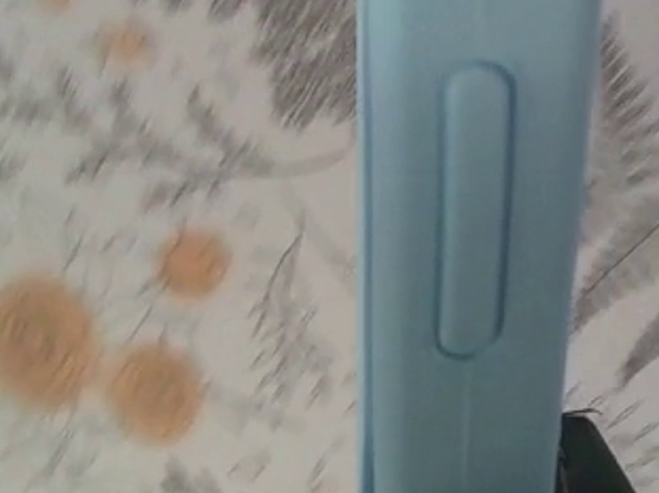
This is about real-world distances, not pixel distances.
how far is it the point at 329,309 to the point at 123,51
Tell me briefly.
3.8 inches or so.
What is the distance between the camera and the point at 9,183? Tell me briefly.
About 11.5 inches.
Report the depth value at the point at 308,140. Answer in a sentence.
It's about 10.1 inches away.
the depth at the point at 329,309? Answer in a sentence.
I'd estimate 10.1 inches.
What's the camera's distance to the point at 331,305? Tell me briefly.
Somewhere near 10.1 inches.
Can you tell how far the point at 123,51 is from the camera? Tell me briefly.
10.8 inches, roughly.
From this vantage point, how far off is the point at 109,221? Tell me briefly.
About 11.0 inches from the camera.
